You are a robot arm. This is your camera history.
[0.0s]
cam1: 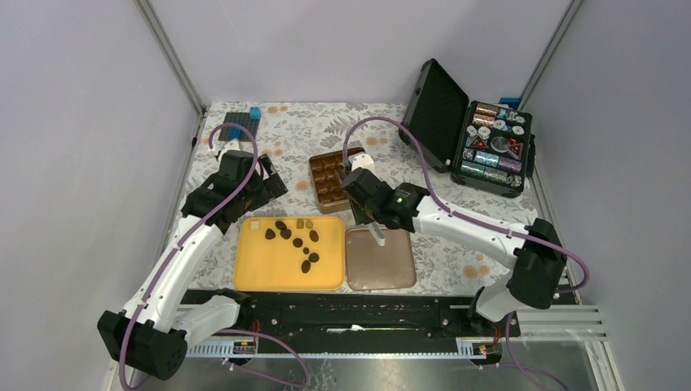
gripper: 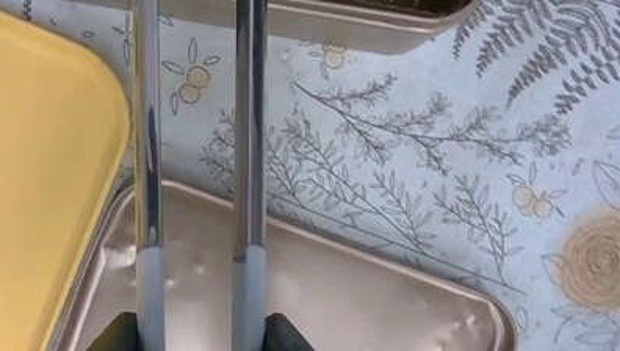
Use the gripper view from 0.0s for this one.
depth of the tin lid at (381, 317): 30.4 centimetres.
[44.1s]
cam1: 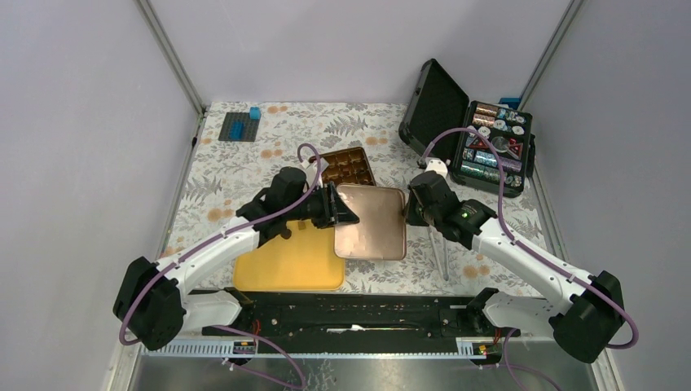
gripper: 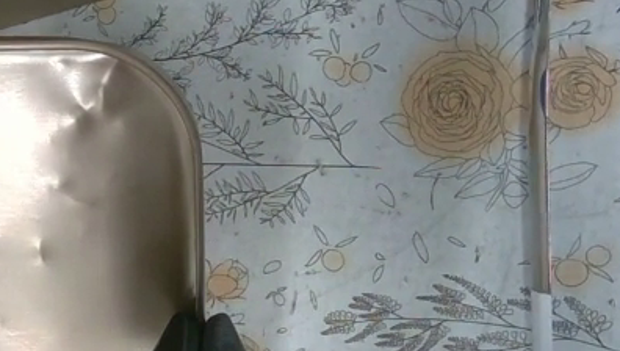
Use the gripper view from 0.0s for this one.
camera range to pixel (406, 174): 30.6 centimetres.
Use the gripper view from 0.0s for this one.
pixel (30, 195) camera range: 28.2 centimetres.
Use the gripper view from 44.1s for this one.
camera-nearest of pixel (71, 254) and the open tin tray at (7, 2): Pixel (71, 254).
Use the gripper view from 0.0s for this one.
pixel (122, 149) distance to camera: 28.0 centimetres.
